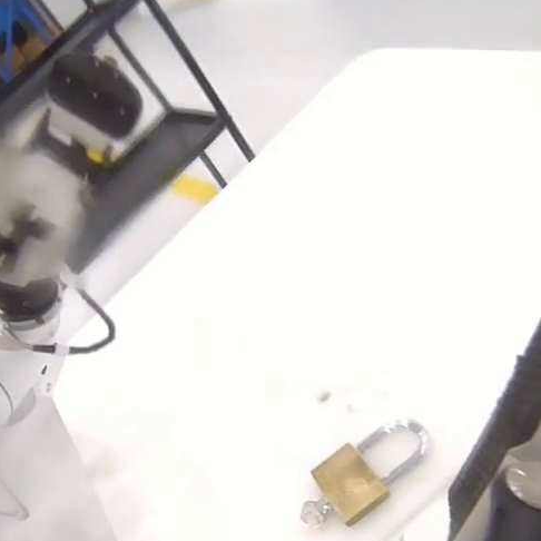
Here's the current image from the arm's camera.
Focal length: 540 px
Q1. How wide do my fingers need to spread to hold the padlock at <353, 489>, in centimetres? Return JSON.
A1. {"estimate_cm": 4}

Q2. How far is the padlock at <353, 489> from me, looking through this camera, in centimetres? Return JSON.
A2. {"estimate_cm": 34}

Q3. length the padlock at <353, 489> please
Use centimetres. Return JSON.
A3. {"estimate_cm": 10}

